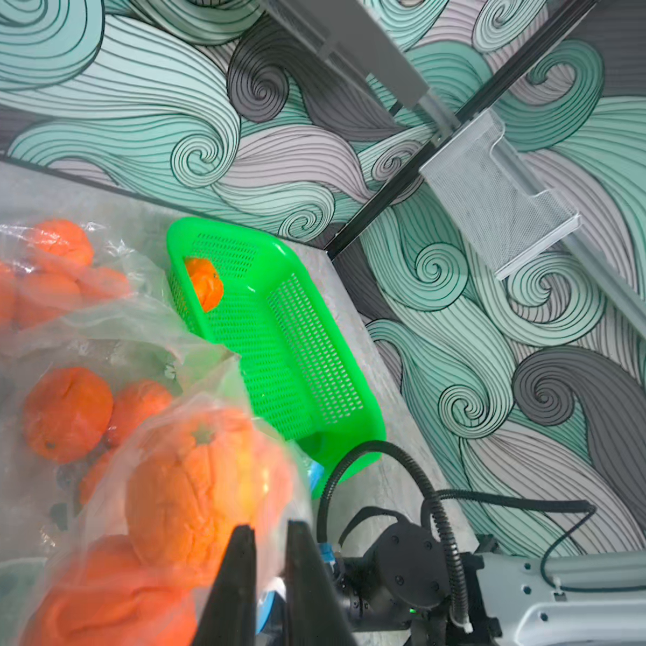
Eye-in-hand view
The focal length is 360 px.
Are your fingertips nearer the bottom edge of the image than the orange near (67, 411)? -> Yes
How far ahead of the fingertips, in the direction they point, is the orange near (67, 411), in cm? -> Roughly 18.2 cm
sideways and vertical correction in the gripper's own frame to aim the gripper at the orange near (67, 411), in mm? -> 172 mm to the left / 108 mm down
